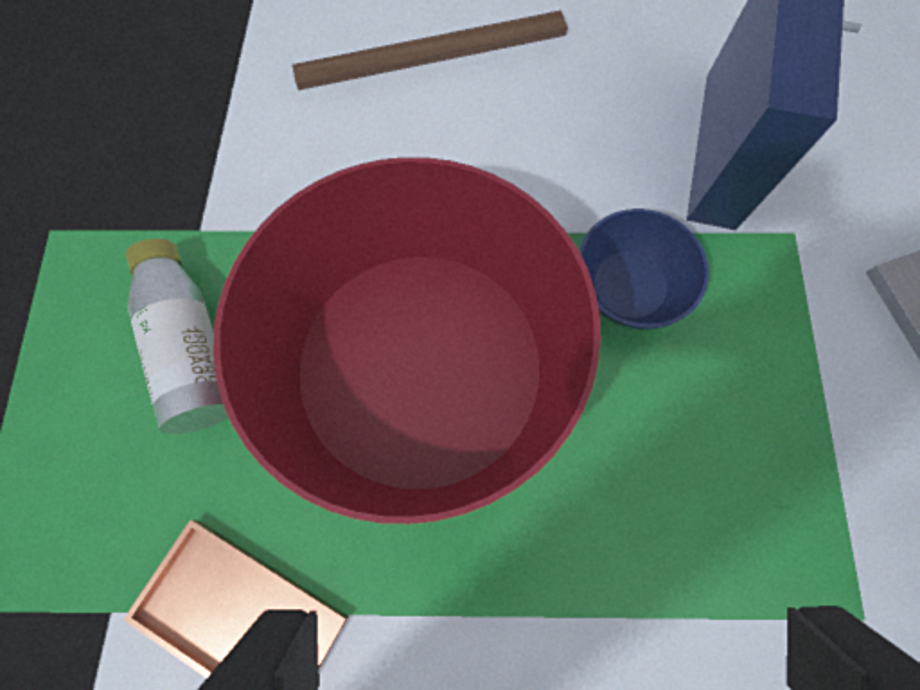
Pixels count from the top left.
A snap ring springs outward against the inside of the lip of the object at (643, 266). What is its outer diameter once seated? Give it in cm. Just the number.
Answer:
7.6
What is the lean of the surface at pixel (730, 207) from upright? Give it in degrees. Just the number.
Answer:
0
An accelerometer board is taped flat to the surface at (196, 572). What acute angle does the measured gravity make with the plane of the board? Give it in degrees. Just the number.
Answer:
90
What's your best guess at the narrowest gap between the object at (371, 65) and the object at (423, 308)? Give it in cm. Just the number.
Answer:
15.2
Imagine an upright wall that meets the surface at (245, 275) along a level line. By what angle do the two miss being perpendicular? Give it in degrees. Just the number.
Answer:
80
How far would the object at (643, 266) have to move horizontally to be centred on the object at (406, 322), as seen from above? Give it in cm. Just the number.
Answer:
15.1
